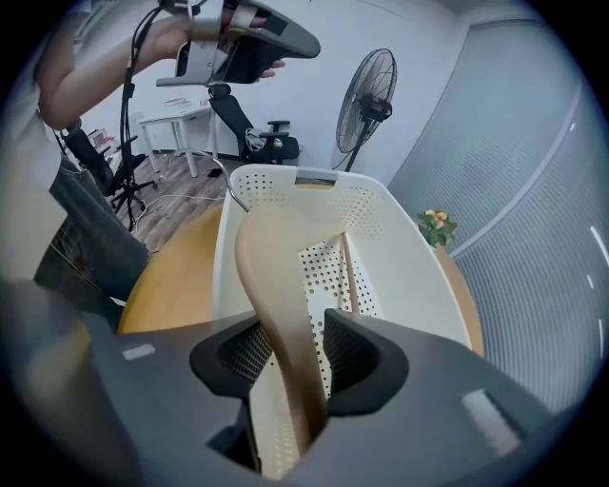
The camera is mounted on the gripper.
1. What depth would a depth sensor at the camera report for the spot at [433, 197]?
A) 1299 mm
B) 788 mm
B)
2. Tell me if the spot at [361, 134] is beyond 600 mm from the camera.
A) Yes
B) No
A)
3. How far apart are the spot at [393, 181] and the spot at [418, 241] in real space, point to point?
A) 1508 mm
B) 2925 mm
A)
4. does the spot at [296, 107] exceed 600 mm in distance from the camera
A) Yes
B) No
A)
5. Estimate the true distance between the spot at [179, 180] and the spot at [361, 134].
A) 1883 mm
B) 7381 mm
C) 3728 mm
A)
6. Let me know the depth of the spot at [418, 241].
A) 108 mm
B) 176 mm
B)
